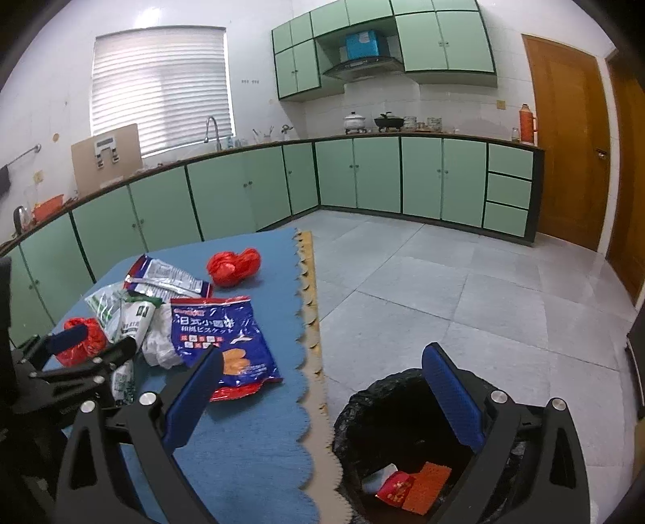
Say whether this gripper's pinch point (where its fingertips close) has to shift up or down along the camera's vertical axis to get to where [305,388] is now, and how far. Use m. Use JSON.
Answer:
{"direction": "down", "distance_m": 0.056}

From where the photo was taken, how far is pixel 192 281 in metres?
0.31

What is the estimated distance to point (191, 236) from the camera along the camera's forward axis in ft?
5.29

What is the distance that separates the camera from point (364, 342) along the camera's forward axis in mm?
918

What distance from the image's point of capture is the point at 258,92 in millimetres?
2160

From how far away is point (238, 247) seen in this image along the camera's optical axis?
480mm

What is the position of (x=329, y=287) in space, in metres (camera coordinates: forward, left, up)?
(1.287, -0.030, -0.069)

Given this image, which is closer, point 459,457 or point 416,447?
point 459,457

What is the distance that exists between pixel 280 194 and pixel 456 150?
157.3cm

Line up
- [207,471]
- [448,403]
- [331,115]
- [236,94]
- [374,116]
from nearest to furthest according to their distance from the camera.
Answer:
[448,403]
[207,471]
[236,94]
[374,116]
[331,115]

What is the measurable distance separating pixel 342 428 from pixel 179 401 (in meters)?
0.34

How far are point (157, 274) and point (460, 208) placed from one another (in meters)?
2.04

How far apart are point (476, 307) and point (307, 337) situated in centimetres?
104.4

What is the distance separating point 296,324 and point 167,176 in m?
1.64

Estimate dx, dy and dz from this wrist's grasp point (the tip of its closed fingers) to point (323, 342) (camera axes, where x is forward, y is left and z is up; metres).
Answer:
(0.815, -0.001, -0.228)

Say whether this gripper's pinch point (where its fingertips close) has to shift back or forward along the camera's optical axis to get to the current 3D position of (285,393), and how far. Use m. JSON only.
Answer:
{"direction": "forward", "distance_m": 0.056}

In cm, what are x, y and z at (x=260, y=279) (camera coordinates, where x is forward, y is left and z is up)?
(35.1, 9.1, -0.7)

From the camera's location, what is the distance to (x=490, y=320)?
89.9 centimetres

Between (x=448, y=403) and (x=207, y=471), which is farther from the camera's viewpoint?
(x=207, y=471)

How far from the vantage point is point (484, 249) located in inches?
58.80

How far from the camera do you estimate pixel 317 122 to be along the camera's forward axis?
2.74 meters

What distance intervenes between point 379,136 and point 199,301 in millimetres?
2122

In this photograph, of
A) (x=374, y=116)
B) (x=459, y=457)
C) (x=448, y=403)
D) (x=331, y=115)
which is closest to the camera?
(x=448, y=403)

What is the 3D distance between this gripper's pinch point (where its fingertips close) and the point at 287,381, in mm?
91

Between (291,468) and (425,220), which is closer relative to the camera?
(291,468)

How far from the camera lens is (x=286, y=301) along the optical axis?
0.29 metres

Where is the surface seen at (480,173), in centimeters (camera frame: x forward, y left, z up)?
(149.0, -119.4, 76.8)
